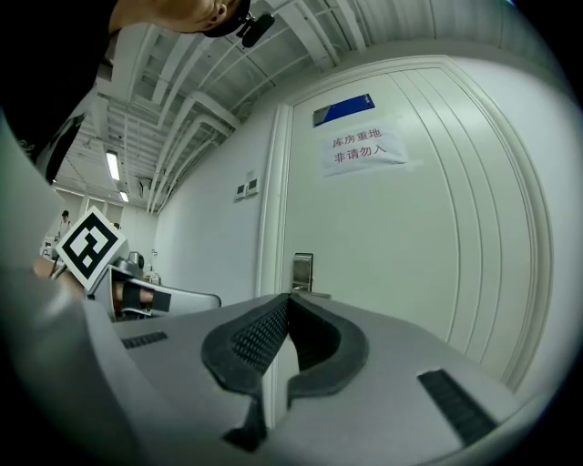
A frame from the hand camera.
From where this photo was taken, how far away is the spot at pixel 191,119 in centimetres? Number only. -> 94.1
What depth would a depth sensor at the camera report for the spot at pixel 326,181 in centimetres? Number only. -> 48.8
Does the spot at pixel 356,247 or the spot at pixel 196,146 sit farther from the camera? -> spot at pixel 196,146
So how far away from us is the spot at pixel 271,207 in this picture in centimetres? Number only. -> 59.3
